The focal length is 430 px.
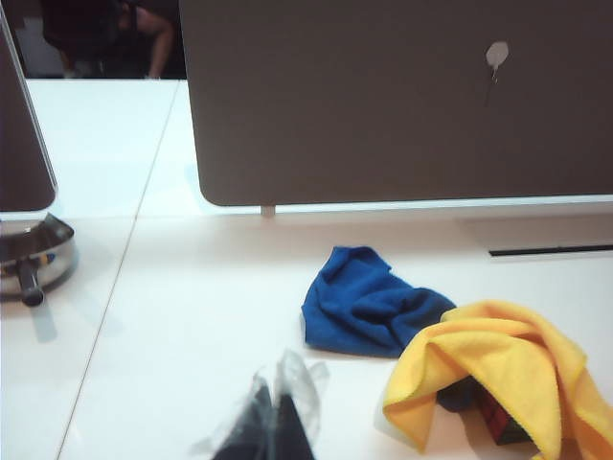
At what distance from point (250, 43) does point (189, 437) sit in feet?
1.439

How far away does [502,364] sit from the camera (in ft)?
1.203

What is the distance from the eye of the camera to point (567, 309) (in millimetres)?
552

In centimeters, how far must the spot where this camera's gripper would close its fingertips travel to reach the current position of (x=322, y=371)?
37.5

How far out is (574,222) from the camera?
28.47 inches

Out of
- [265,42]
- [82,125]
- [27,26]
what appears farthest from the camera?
[27,26]

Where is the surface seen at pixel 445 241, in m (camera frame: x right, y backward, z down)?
(0.199, -0.661, 0.016)

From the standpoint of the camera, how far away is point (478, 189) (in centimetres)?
71.9

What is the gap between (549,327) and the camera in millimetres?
378

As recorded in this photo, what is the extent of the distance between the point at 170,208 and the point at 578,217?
67.8cm

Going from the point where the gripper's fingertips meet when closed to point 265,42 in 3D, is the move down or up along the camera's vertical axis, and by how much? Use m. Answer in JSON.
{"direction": "up", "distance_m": 0.269}

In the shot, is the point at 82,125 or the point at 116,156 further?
the point at 82,125

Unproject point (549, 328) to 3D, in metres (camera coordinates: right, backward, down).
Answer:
(0.202, -0.377, 0.084)

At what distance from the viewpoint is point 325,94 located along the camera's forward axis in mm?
584

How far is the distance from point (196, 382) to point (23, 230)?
1.261 ft

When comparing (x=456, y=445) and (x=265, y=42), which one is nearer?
(x=456, y=445)

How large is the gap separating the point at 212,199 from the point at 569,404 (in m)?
0.505

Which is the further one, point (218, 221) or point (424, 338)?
point (218, 221)

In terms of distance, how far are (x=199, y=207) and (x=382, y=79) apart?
1.133 feet

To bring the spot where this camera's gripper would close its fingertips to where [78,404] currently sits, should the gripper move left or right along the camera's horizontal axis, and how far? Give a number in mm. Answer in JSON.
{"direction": "left", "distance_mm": 212}

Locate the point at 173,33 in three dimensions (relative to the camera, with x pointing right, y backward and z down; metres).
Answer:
(-1.004, -3.117, -1.412)

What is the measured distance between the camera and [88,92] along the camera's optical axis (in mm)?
1130

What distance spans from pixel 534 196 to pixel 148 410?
0.670m

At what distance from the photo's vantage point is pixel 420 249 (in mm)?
641

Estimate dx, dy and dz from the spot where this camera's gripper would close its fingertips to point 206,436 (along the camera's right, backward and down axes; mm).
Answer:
(-87, -295, 145)

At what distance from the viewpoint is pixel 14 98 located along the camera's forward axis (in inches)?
20.65

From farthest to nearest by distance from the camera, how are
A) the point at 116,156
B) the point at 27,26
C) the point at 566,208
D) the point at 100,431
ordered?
the point at 27,26 → the point at 116,156 → the point at 566,208 → the point at 100,431
